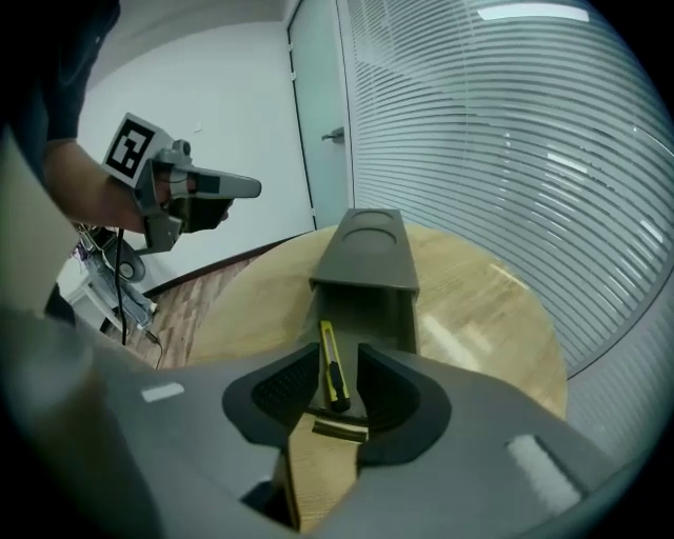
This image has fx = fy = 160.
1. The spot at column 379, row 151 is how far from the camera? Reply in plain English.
In this image, the depth of the spot at column 379, row 151 is roughly 53.7 centimetres.
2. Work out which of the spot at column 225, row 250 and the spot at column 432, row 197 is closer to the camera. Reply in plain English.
The nearer to the camera, of the spot at column 225, row 250 and the spot at column 432, row 197, is the spot at column 432, row 197.
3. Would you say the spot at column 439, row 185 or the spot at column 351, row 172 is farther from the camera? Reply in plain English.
Between the spot at column 351, row 172 and the spot at column 439, row 185, the one that lies farther from the camera is the spot at column 351, row 172.
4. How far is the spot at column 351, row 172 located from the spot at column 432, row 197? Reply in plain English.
Between the spot at column 351, row 172 and the spot at column 432, row 197, the distance is 46.6 centimetres.
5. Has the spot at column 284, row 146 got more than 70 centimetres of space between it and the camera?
Yep.
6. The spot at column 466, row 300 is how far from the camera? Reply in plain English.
The spot at column 466, row 300 is at a depth of 21.4 centimetres.
